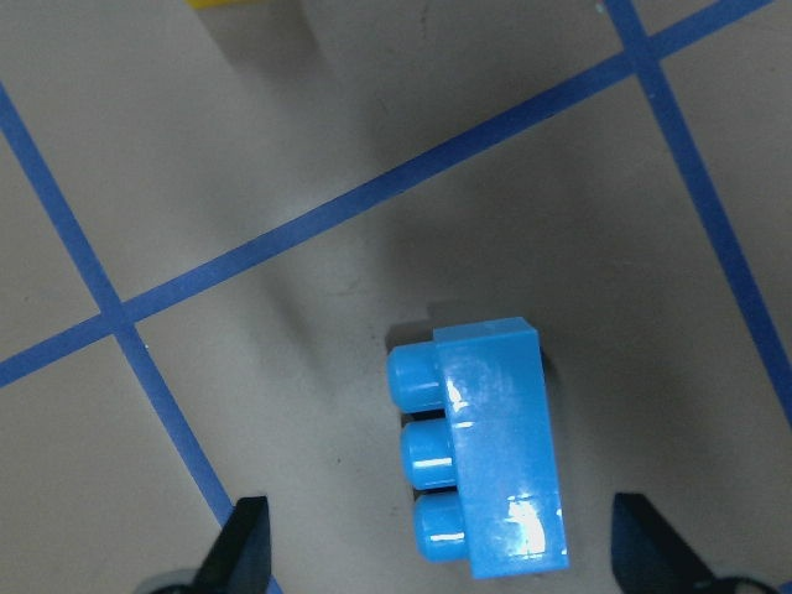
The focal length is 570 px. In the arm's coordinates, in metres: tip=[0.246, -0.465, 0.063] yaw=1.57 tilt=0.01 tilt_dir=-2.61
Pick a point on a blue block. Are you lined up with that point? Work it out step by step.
Blue block: at (479, 374)
Where the gripper would land: (435, 444)
Offset right in the image ≈ 0.015 m
Offset up in the image ≈ 0.028 m
Image right, in the arm's axes = (cos(yaw), sin(yaw)) = (cos(1.57), sin(1.57)) = (0.001, 1.000)
Image up, in the arm's axes = (-sin(yaw), cos(yaw)) = (-1.000, 0.001)
Move = offset right · image right + offset up · image up = 0.015 · (0.001, 1.000) + 0.028 · (-1.000, 0.001) = (-0.028, 0.015) m
Target = tip + move = (0.246, -0.465) + (-0.028, 0.015) = (0.218, -0.450) m
Length of the move = √((-0.028)² + 0.015²) = 0.032 m
Lined up (within 0.02 m)? 0.032 ≥ 0.02, so no
